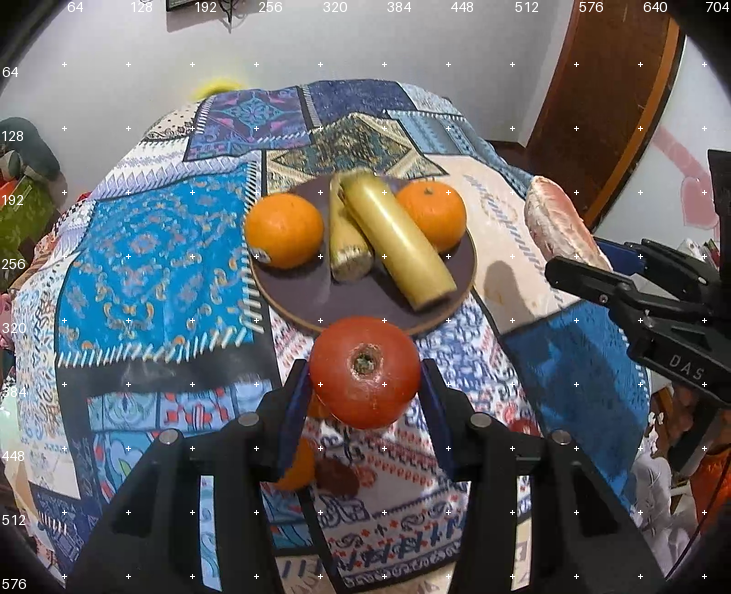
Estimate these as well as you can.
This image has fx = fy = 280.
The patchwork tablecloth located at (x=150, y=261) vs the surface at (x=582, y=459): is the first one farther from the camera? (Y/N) Y.
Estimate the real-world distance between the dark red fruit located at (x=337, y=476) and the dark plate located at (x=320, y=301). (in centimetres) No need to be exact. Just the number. 12
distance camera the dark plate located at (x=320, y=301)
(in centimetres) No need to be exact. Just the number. 21
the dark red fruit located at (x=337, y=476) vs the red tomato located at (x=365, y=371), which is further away dark red fruit
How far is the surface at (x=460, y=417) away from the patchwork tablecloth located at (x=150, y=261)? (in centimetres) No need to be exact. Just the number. 27
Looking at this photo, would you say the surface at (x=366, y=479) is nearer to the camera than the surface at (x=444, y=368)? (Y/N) Y.
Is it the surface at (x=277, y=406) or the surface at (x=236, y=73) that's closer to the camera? surface at (x=277, y=406)
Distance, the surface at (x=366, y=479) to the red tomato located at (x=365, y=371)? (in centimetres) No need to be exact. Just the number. 9
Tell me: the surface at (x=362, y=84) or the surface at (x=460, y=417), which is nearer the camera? surface at (x=460, y=417)
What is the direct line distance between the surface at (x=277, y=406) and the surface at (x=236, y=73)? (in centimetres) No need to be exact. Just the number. 131
